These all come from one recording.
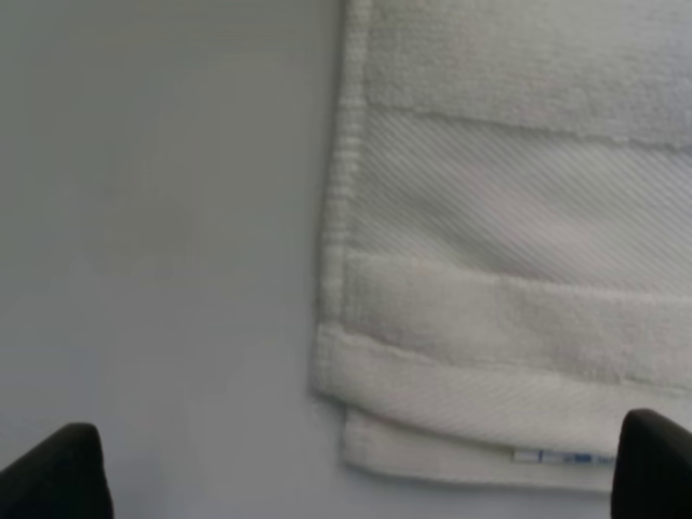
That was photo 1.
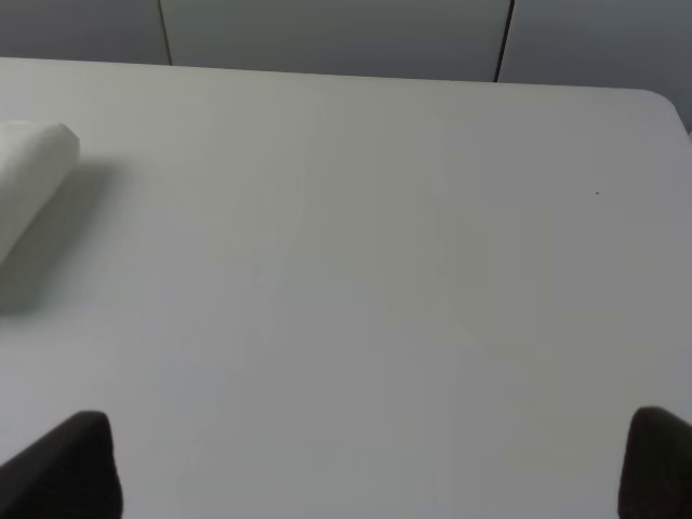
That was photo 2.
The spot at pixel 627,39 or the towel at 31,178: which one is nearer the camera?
The towel at 31,178.
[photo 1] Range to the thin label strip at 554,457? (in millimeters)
150mm.
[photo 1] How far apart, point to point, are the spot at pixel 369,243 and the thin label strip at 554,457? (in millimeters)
65mm.
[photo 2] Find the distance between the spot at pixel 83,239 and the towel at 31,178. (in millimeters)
58mm.
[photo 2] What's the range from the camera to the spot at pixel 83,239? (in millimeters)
490mm.
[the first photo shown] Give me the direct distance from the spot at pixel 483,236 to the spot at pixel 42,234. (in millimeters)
93mm.
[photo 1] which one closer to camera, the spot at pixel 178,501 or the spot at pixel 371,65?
The spot at pixel 371,65.
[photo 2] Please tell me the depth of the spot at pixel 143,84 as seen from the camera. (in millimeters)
621mm.
